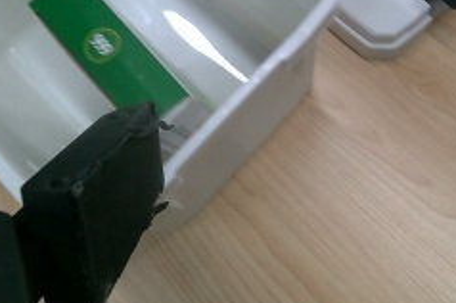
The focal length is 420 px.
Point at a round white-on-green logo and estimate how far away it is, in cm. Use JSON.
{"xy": [104, 39], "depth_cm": 18.7}
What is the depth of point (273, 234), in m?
0.293
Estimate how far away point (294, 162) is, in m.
0.309
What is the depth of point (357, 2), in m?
0.318
